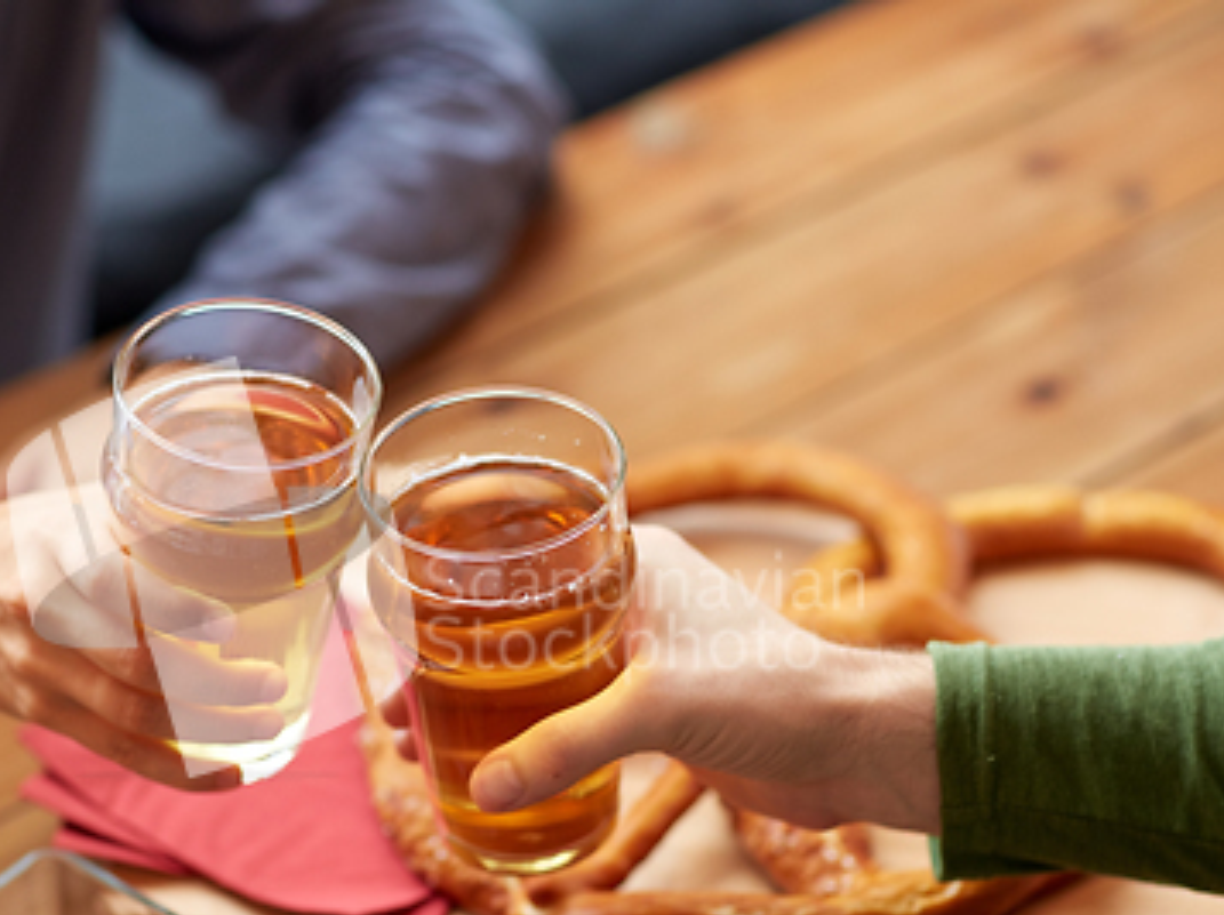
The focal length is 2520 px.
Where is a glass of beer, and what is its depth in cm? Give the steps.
Location: (245, 484)
Edges: (231, 299), (265, 776)
Size in the image = √((265 − 231)² + (776 − 299)²) = 478 px
True size ≈ 14.4 cm
Depth = focal length × true size ÷ size in the image = 2520 × 14.4 ÷ 478 = 75.9 cm
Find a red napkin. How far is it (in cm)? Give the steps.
Location: (248, 824)
Edges: (22, 786), (447, 903)
Size in the image = √((447 − 22)² + (903 − 786)²) = 441 px
True size ≈ 15.9 cm
Depth = focal length × true size ÷ size in the image = 2520 × 15.9 ÷ 441 = 90.9 cm
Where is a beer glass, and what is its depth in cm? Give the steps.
Location: (502, 598)
Edges: (488, 392), (519, 872)
Size in the image = √((519 − 488)² + (872 − 392)²) = 481 px
True size ≈ 14.6 cm
Depth = focal length × true size ÷ size in the image = 2520 × 14.6 ÷ 481 = 76.5 cm
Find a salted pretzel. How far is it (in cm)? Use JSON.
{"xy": [673, 793], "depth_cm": 88.9}
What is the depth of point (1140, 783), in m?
0.80
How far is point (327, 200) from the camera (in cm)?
117.3
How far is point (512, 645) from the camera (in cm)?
75.0
